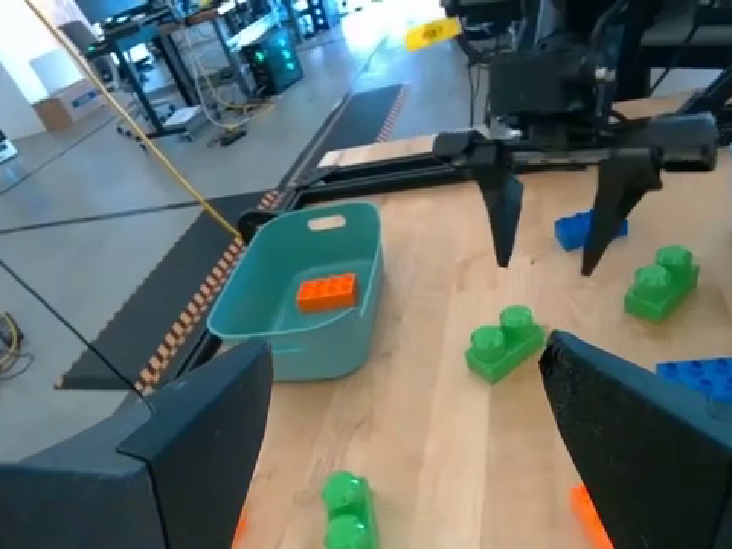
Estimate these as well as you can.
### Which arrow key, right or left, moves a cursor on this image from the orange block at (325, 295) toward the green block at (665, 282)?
Right

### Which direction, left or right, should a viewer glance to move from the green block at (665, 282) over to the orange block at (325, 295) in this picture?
Left

